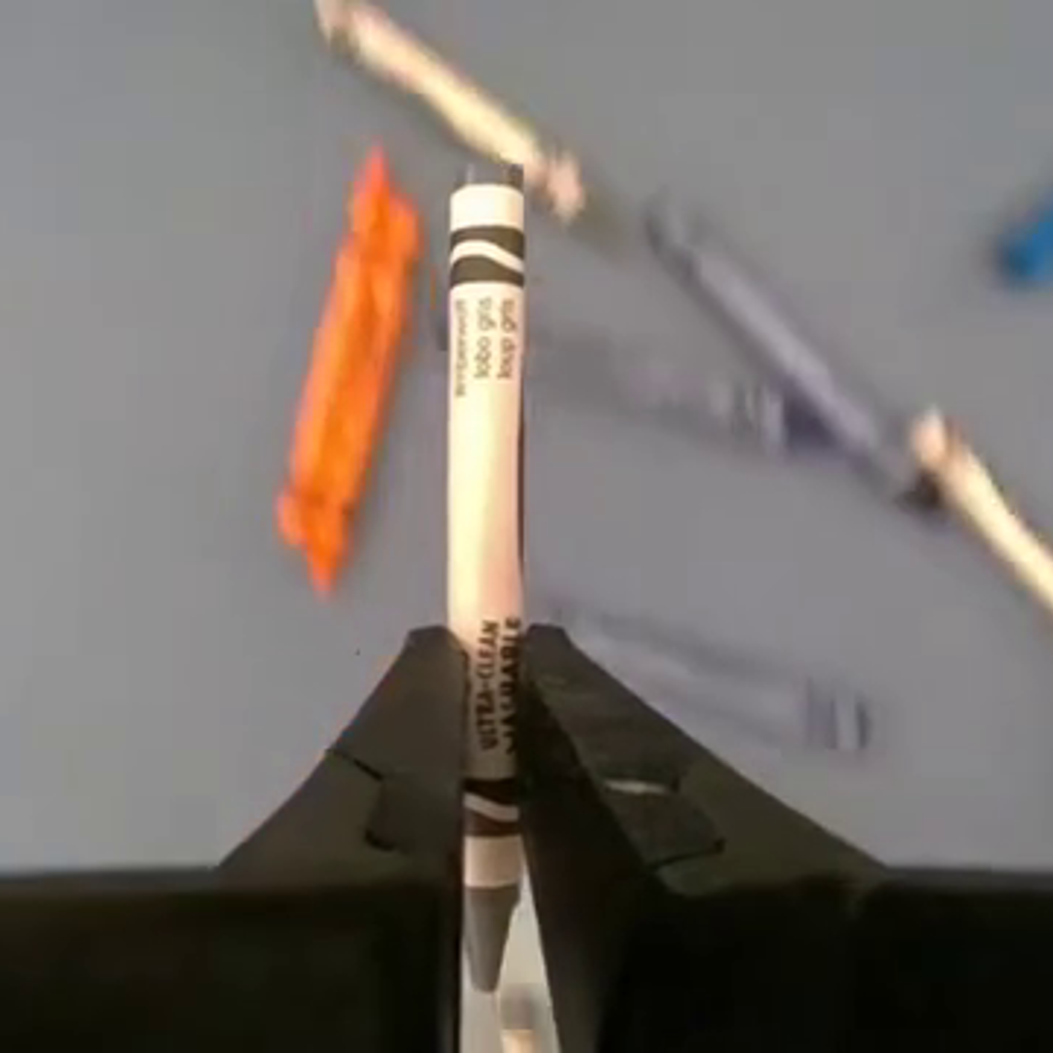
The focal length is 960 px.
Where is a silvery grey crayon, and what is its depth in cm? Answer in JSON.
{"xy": [715, 276], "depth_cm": 20.8}
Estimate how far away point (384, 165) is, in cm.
22.7
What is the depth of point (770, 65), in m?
0.207
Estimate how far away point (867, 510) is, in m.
0.210
